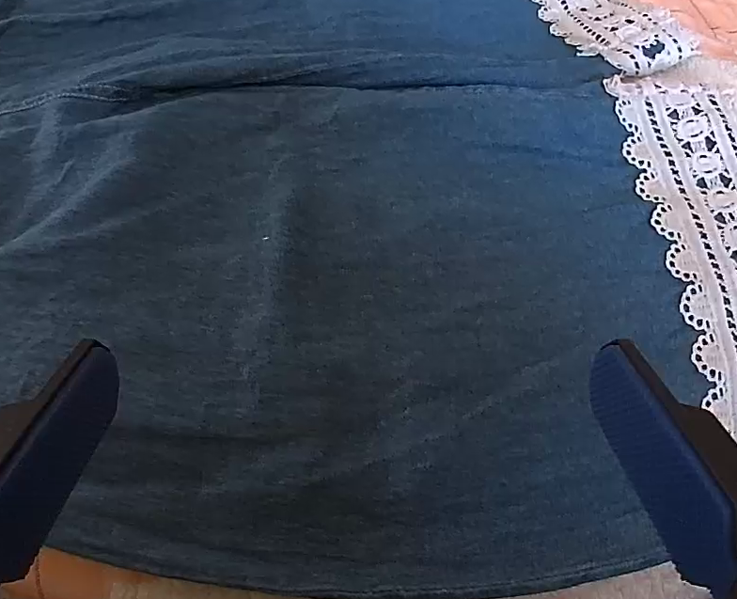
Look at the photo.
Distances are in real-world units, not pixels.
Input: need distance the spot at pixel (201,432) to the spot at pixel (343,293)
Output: About 64 millimetres
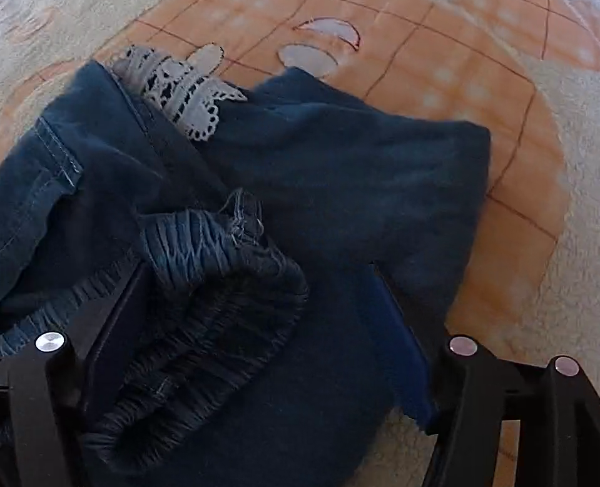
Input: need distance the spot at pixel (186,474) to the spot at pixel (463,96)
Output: About 197 millimetres
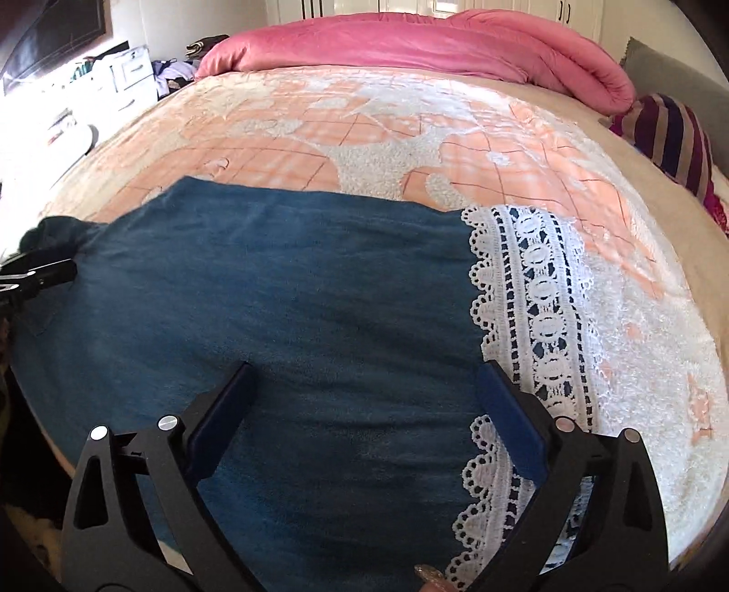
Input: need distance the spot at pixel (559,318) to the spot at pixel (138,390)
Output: About 197 millimetres
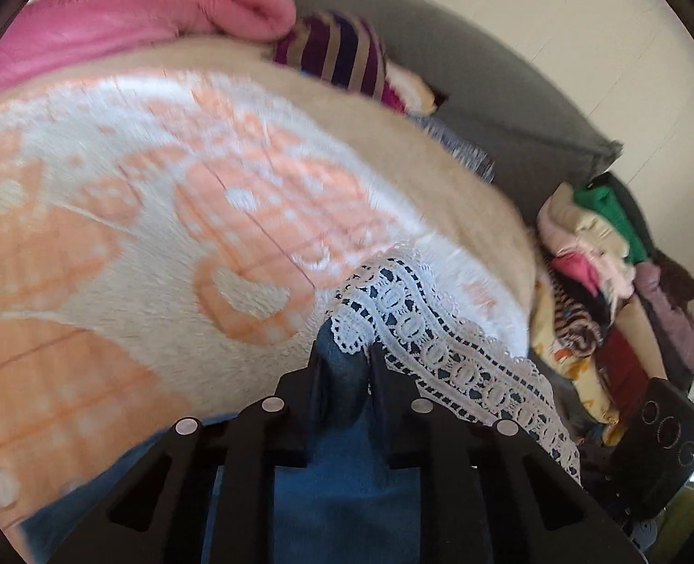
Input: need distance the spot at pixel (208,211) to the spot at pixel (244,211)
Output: About 30 millimetres
